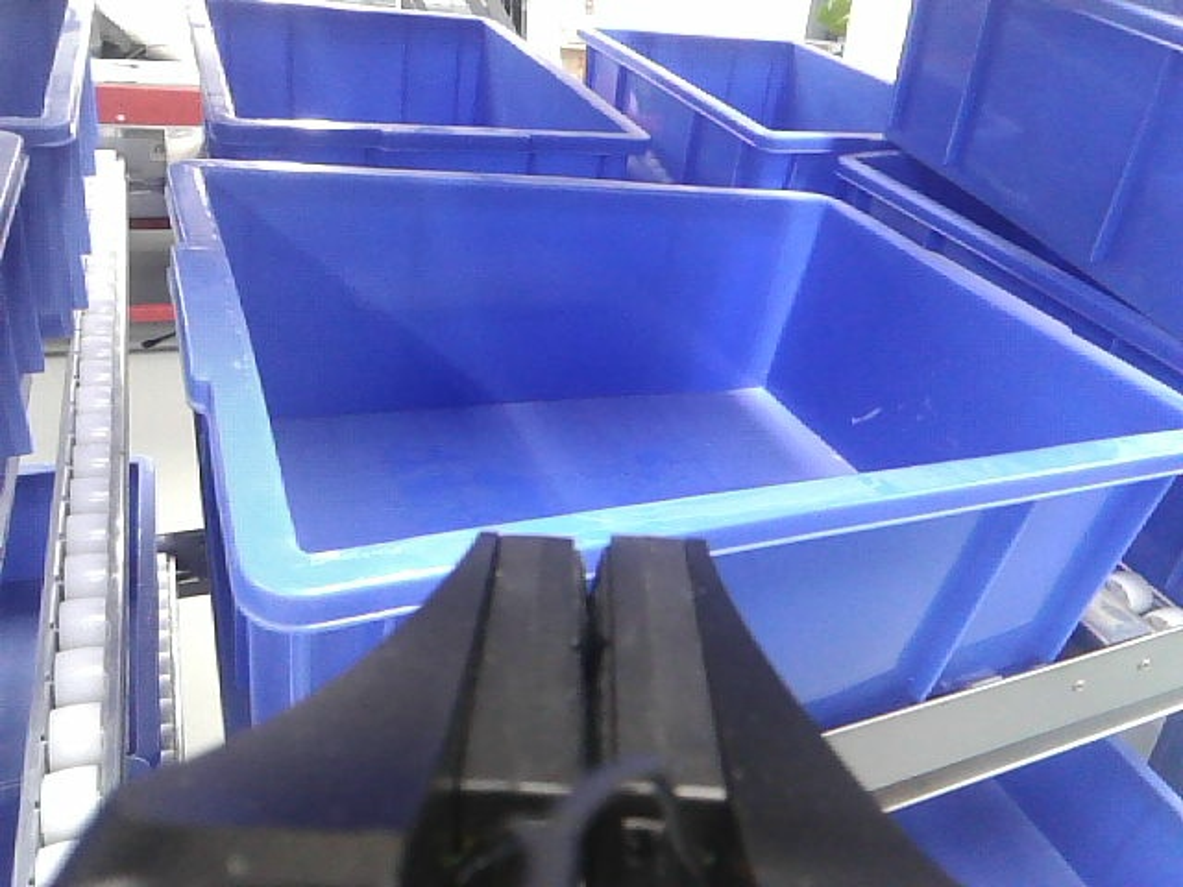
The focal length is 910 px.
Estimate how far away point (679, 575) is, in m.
0.106
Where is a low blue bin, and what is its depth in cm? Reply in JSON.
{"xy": [721, 82], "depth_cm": 128.3}
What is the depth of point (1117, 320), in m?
0.600
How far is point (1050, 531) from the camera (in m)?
0.446
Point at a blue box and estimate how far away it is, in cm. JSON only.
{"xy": [305, 82], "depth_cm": 103.6}
